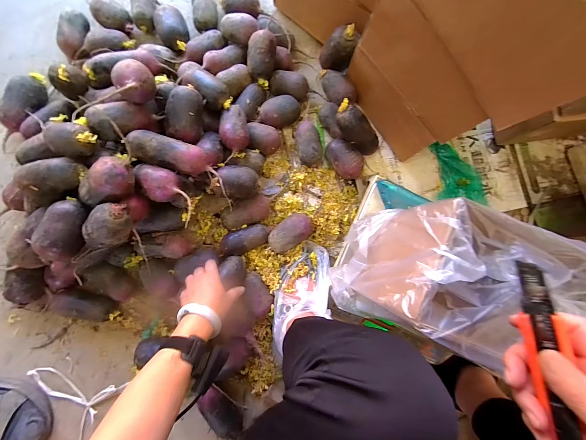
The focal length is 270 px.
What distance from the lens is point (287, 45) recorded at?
62.5 cm

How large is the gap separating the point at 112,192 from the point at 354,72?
21.86 inches

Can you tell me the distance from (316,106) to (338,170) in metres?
0.184

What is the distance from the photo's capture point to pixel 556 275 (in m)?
0.291

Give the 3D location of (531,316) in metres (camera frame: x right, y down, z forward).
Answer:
(0.186, 0.076, 0.209)

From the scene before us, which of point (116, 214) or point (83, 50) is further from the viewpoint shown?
point (83, 50)

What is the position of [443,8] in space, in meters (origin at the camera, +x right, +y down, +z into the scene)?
(0.197, -0.277, 0.350)

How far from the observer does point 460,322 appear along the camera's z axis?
27.6 cm

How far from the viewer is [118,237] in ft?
1.478

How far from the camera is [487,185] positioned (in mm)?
681

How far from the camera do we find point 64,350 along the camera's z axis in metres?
0.575

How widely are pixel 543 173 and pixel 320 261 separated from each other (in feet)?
2.109

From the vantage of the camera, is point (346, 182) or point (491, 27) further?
point (346, 182)

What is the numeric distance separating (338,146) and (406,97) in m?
0.161

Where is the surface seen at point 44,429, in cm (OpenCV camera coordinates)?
(-49.7, 41.8, 53.5)

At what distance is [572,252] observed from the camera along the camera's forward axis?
290 mm

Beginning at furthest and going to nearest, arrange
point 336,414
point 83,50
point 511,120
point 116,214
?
point 83,50 → point 116,214 → point 511,120 → point 336,414

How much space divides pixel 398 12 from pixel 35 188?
65.7 cm

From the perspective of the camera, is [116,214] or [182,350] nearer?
[182,350]

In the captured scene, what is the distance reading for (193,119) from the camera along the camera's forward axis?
52.6cm

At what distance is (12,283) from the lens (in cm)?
52.5

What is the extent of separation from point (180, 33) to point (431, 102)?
55.8cm

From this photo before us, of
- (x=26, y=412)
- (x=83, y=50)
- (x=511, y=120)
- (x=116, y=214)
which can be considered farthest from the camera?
(x=83, y=50)
